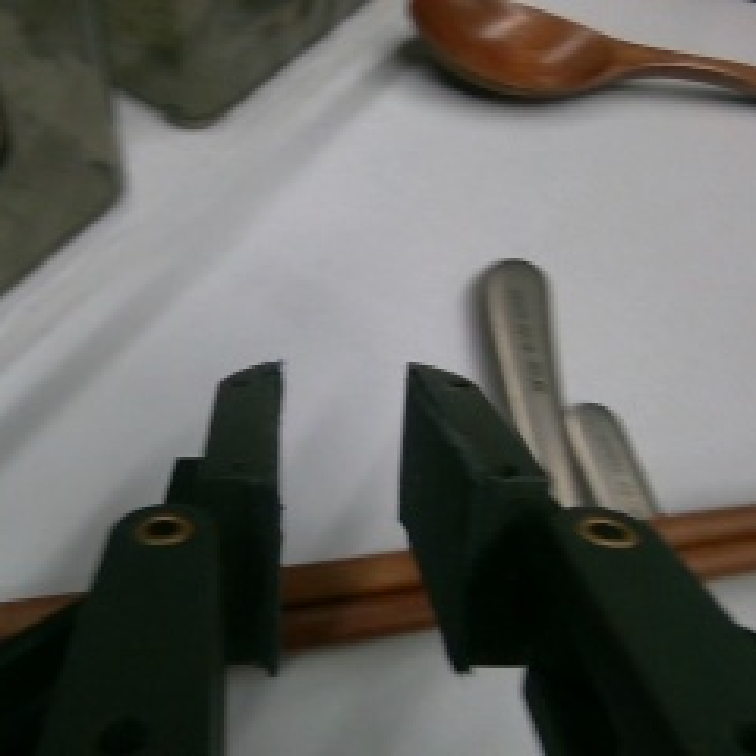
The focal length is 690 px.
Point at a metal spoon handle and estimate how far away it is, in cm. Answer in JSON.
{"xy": [511, 281], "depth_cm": 16.5}
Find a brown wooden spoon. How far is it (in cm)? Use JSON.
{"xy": [518, 51], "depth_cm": 20.0}
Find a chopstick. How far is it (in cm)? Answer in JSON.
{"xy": [354, 600], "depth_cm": 12.1}
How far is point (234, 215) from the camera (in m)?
0.179
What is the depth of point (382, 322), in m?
0.164
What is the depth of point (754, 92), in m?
0.212
